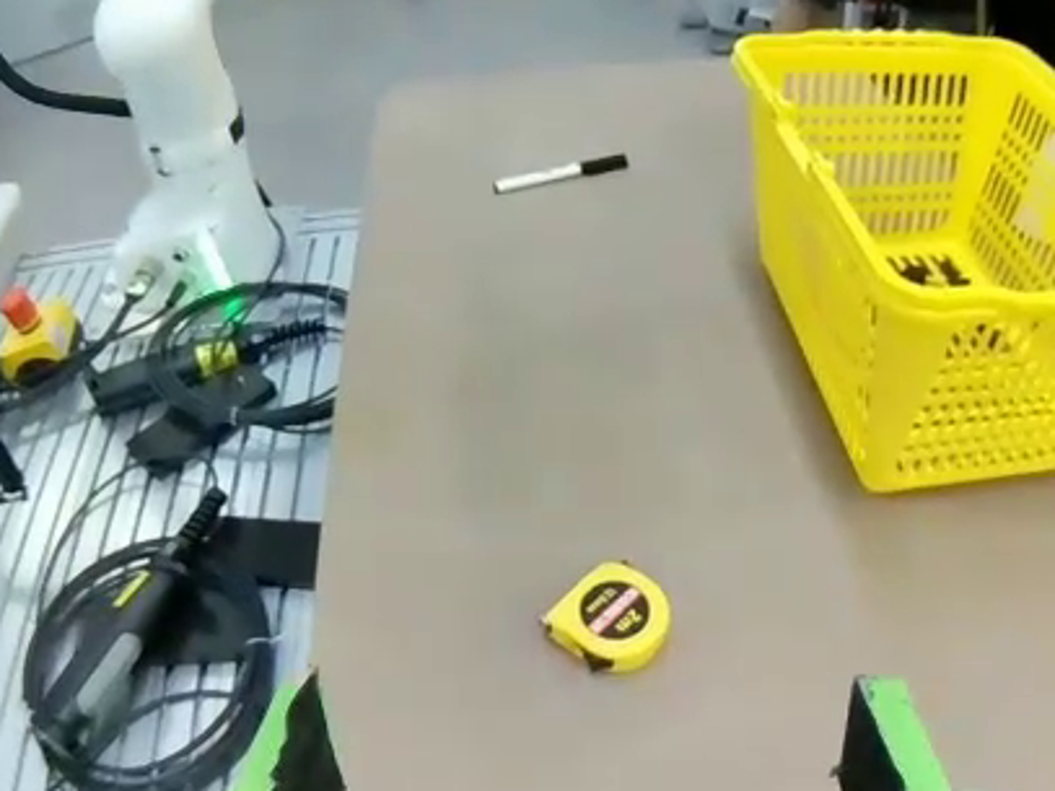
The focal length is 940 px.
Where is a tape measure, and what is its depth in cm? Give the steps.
Position in the image: (610, 618)
Opposite edges: (577, 584), (652, 659)
Span in the image = sqrt((652 - 577)^2 + (659 - 584)^2) = 106 px
Actual span ≈ 6.1 cm
Distance = focal length * actual span / span in the image = 940 * 6.1 / 106 = 54.1 cm
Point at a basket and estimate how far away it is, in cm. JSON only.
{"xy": [944, 182], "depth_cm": 76.0}
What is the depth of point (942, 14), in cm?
284.6
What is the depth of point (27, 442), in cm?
85.9
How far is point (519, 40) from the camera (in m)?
3.463
